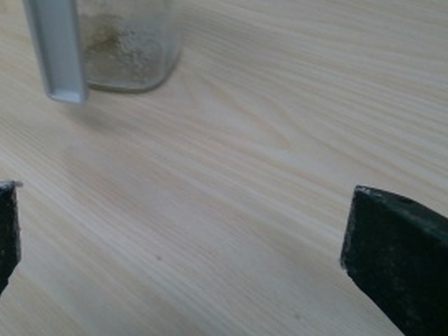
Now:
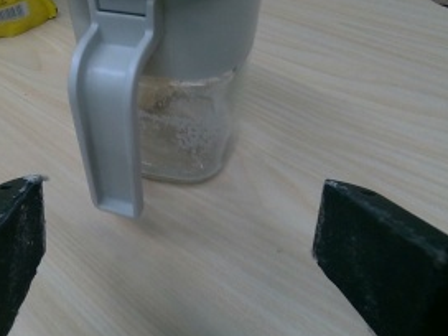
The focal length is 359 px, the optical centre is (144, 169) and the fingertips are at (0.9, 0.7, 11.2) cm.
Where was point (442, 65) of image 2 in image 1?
[361, 6]
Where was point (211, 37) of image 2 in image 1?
out of view
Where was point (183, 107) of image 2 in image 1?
[121, 9]
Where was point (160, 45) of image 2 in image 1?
out of view
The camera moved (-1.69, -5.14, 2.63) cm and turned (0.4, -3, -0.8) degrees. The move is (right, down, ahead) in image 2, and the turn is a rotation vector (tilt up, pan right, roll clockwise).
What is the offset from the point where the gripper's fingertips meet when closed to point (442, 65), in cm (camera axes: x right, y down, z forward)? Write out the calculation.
Same point in image 1: (361, 6)
Lens distortion: small
Without the rotation = (361, 6) rotated by (-0.4, 3, 0.8) degrees = (389, 7)
Shift in y = 7 − 65 = -58 px
Pixels from centre = 7 − 169 = -162 px
Depth = (focal length × move down − pixels from centre × move ahead) / shift = (359 × (-5.14) − (-162) × 2.63) / (-58) = (-1845.26 − (-426.06)) / (-58) = -1419.2 / (-58) = 24.5 cm
Right of the camera ≈ 20.5 cm
Down from the camera ≈ -7.2 cm
Offset = (right, down, depth) − fingertips = (20.5, -7.2, 24.5) − (0.9, 0.7, 11.2) = (19.6, -7.9, 13.3) cm
Between the fingers? no
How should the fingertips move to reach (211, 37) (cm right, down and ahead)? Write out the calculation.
Same point in image 1: out of view, so can't triangulate
Depth ≈ 12.6 cm
Right of the camera = (x − centre x) × depth / focal length = (211 − 144) × 12.6 / 359 = 2.4 cm
Down from the camera = (y − centre y) × depth / focal length = (37 − 169) × 12.6 / 359 = -4.6 cm
Offset = (right, down, depth) − fingertips = (2.4, -4.6, 12.6) − (0.9, 0.7, 11.2) = (1.5, -5.3, 1.4) cm
Between the fingers? no
